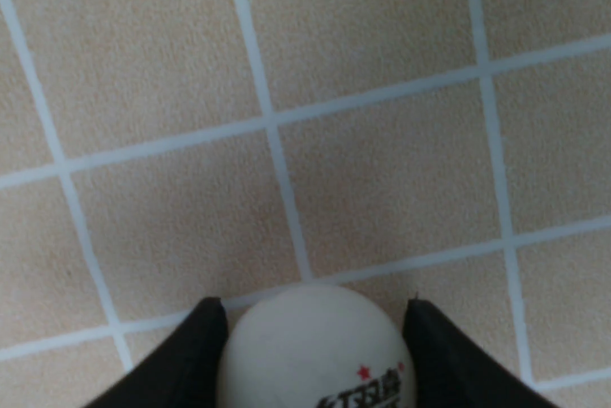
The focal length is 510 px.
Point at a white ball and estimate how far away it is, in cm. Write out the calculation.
Pixel: (315, 355)
Edge pixels: (225, 346), (405, 346)
Apparent size = 405 - 225 = 180 px
Physical size ≈ 3.5 cm
Distance = focal length · physical size / apparent size = 510 · 3.5 / 180 = 9.9 cm
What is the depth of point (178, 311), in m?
0.12
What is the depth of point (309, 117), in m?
0.11
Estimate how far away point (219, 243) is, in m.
0.12
